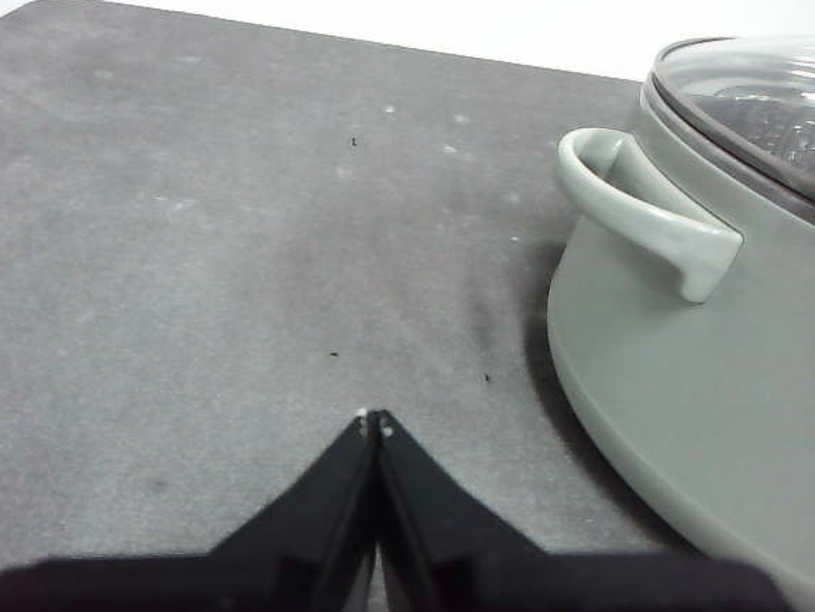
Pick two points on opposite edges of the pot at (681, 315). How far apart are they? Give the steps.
True span ~ 19.4 cm
Edge pixels: (681, 44), (681, 530)
Span in the image = 530 - 44 = 486 px
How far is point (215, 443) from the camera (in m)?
0.24
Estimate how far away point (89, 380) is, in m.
0.26
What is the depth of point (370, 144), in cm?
48.7
